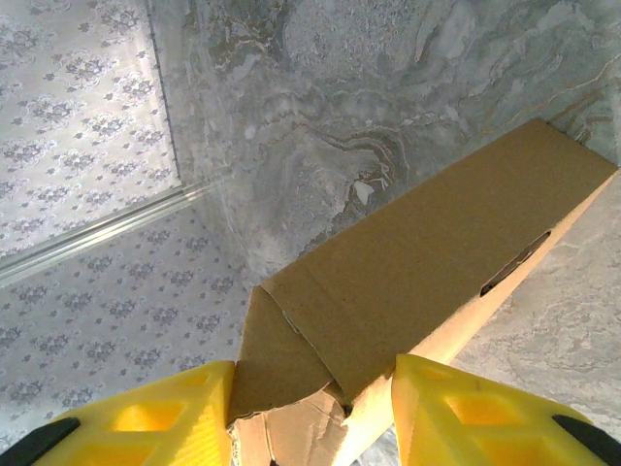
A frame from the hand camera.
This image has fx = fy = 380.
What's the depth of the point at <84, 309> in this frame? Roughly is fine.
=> 30 inches
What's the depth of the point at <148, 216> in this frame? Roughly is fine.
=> 34 inches
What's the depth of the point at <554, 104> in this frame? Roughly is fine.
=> 6 inches
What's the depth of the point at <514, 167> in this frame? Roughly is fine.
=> 6 inches
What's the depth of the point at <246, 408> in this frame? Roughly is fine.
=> 3 inches
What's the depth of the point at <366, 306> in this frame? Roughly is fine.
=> 4 inches
